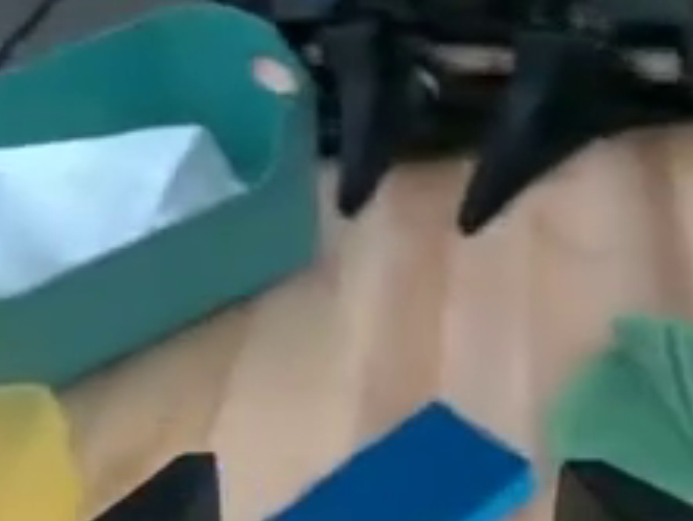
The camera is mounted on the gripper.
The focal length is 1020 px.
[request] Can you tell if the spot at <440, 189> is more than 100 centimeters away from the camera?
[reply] no
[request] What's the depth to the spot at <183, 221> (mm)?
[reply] about 534 millimeters
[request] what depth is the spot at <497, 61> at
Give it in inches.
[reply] about 16.6 inches
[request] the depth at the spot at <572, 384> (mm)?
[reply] about 486 millimeters
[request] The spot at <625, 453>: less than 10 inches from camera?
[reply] no
